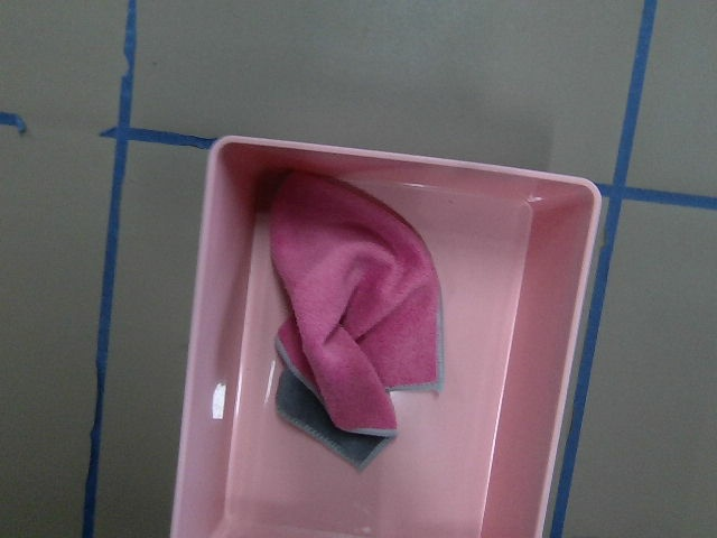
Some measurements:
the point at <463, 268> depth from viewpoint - 43.1 cm
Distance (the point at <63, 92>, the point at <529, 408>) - 44.4 cm
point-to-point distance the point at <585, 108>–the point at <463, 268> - 16.1 cm
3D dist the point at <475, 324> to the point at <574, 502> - 17.9 cm
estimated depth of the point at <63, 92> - 42.2 cm
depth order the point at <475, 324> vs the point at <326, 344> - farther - the point at <475, 324>
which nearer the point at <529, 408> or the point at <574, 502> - the point at <529, 408>
